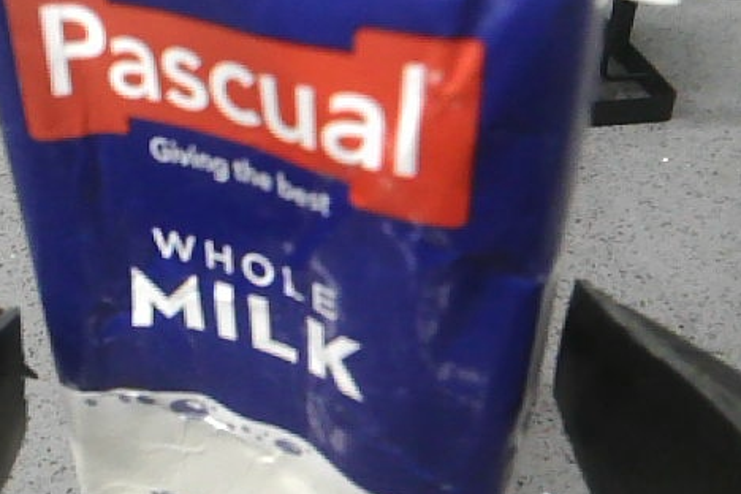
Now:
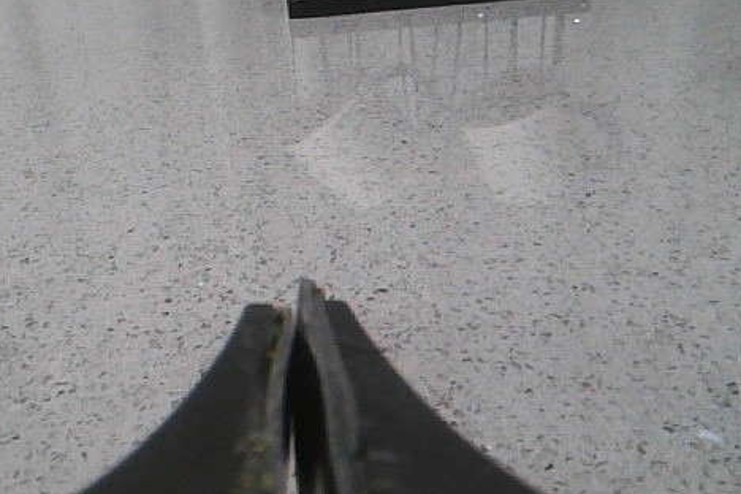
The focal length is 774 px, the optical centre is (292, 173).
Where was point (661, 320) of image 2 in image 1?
out of view
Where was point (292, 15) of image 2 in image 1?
hidden
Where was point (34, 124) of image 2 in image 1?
out of view
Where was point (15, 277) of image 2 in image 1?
out of view
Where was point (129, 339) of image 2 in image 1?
out of view
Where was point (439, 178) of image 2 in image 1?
out of view
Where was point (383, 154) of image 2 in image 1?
out of view
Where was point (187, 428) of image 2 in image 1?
on the gripper
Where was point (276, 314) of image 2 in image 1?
on the gripper
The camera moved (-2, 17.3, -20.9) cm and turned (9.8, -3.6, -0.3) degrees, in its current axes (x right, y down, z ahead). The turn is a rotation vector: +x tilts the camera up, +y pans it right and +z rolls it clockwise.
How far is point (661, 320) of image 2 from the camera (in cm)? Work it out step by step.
Same point in image 1: out of view, so can't triangulate
Estimated depth: about 23.3 cm
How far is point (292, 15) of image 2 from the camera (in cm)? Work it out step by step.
Same point in image 1: hidden, so can't triangulate
Estimated depth: about 58.5 cm
